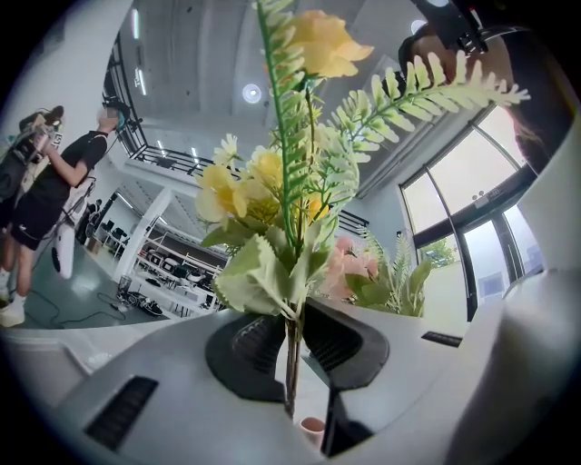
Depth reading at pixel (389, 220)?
approximately 3.01 m

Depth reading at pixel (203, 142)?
approximately 4.30 m

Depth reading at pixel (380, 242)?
approximately 3.08 m

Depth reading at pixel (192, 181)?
approximately 2.50 m

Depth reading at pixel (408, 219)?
approximately 2.67 m

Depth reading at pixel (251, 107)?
approximately 3.44 m

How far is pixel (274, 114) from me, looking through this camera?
approximately 3.62 m

